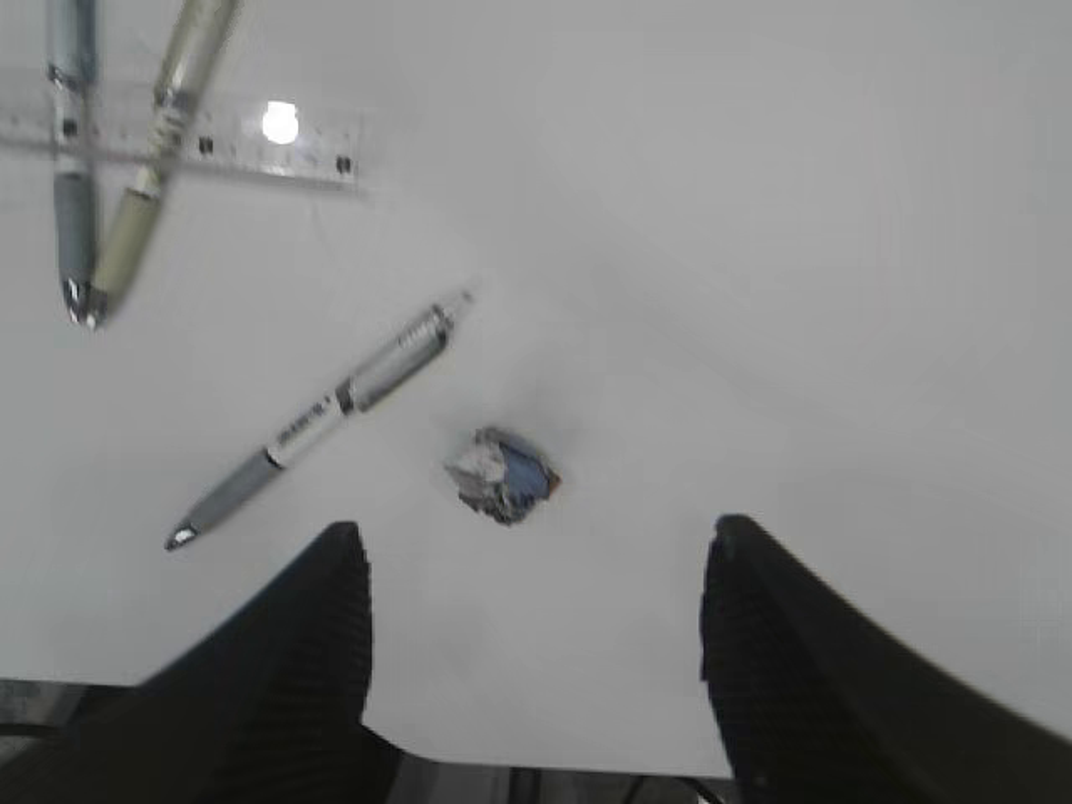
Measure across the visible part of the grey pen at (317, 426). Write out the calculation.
Actual size ≈ 14.9 cm
Edges: (168, 550), (471, 300)
Size in the image = √((471 - 168)² + (550 - 300)²) = 393 px
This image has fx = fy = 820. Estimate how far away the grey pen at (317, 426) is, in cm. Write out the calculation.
Depth = focal length · actual size / size in the image = 820 · 14.9 / 393 = 31.1 cm
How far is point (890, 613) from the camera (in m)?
0.315
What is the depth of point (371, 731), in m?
0.328
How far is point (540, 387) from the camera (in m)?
0.311
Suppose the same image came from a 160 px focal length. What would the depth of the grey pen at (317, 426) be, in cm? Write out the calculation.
Depth = focal length · actual size / size in the image = 160 · 14.9 / 393 = 6.1 cm
